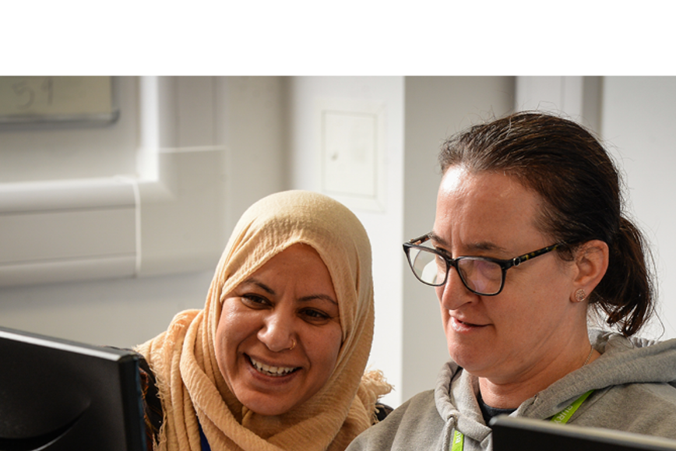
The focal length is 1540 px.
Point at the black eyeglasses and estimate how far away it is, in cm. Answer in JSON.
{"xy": [464, 266], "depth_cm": 173.3}
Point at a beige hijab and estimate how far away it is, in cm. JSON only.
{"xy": [246, 433], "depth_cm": 196.5}
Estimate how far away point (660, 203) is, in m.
3.207
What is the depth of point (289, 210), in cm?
197.0
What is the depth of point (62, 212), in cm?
311.2
